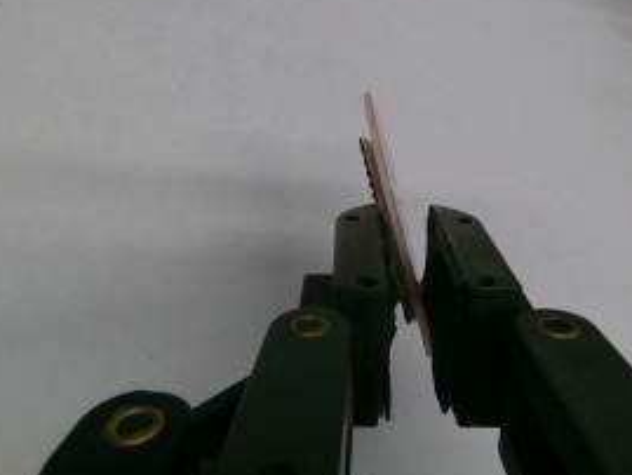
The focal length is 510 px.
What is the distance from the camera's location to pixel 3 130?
0.128 m

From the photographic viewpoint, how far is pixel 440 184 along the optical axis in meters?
0.155

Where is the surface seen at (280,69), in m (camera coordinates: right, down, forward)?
(-0.010, -0.051, 0.158)

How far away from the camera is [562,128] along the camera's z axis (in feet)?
0.592

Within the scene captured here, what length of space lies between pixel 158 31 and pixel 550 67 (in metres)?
0.144

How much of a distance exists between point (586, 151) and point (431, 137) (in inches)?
2.53

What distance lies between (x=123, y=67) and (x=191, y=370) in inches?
3.32

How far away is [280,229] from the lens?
0.136 meters

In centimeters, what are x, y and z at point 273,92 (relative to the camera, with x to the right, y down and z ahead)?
(-1.2, -4.3, 15.3)

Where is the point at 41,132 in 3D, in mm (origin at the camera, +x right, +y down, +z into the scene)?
(-66, -25, 131)

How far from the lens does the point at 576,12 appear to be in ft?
0.700

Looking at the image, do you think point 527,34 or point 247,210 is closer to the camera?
point 247,210

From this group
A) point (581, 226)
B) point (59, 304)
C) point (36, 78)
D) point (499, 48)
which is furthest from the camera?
point (499, 48)

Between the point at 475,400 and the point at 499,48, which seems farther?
the point at 499,48

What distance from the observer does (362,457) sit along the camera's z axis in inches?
4.61

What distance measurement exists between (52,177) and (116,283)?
3.0cm

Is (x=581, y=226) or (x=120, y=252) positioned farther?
(x=581, y=226)

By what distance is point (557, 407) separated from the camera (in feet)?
0.190

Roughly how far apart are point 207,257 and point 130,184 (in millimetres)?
26

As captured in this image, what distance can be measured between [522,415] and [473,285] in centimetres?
2.0

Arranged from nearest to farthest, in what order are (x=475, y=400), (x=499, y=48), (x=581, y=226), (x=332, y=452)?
(x=332, y=452) < (x=475, y=400) < (x=581, y=226) < (x=499, y=48)

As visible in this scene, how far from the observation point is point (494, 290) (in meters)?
0.078

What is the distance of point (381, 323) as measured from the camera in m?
0.079
